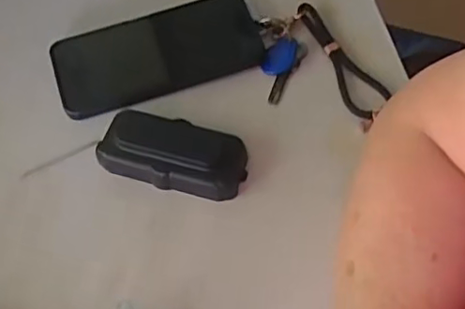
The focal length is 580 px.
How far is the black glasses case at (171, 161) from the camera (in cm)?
42.8
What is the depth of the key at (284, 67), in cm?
47.1
